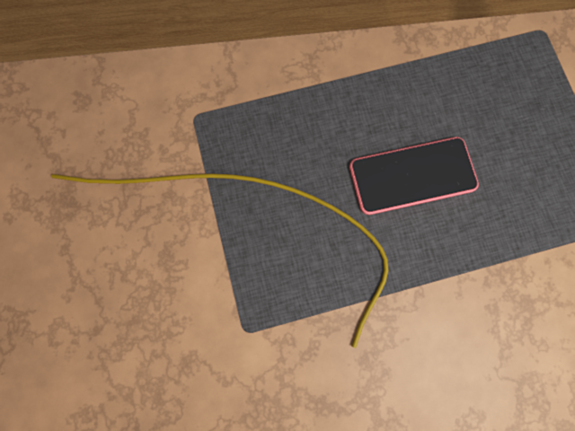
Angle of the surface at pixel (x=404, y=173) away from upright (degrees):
90
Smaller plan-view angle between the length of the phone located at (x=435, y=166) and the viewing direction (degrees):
77
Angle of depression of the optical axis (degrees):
80
